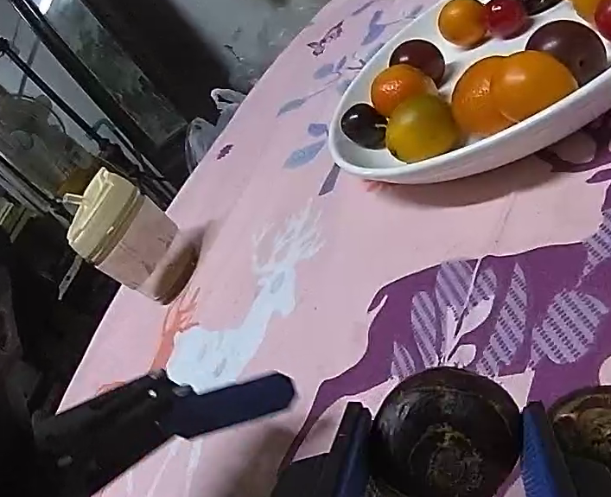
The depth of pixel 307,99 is 21.9 inches.
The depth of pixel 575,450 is 4.7 inches.
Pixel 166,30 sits 65.4 inches from the camera.
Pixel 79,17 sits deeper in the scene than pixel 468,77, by 54.7 inches.
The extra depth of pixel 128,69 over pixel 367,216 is 56.0 inches.
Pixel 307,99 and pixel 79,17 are 59.4 inches apart.
